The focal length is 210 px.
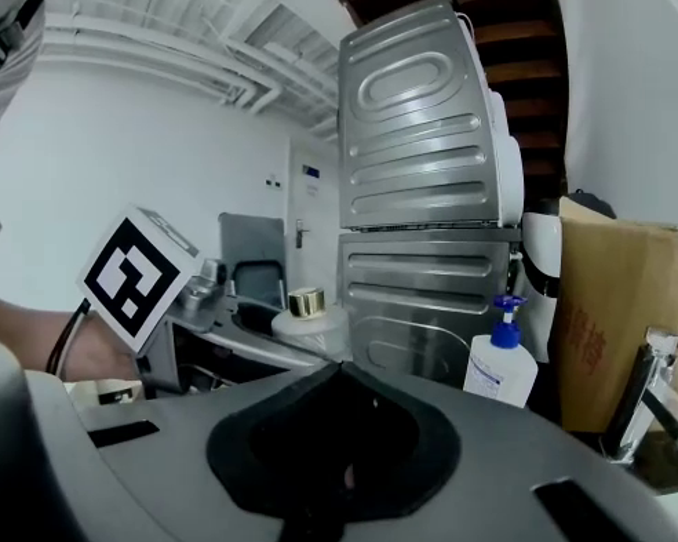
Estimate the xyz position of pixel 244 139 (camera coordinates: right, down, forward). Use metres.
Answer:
(-0.911, -1.256, 1.693)

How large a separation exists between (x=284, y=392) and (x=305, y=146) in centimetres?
273.1

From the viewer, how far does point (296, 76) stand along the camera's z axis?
4.327 feet

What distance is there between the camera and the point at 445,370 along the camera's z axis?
49.8 centimetres

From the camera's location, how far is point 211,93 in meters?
1.302

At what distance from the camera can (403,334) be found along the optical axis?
0.567 m

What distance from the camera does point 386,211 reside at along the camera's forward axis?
561 millimetres

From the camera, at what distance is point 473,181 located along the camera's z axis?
0.418 metres

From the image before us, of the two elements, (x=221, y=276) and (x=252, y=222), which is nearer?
(x=221, y=276)

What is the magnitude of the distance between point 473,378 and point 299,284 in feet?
7.459

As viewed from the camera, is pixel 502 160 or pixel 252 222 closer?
pixel 502 160

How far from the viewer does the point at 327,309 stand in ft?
0.578

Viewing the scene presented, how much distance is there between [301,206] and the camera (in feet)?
7.622

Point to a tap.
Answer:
(655,408)

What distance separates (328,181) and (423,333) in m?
2.547

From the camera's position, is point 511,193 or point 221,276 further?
point 511,193

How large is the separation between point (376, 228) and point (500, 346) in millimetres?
480

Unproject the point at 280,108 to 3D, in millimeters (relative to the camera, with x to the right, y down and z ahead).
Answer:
(-659, -1820, 1916)
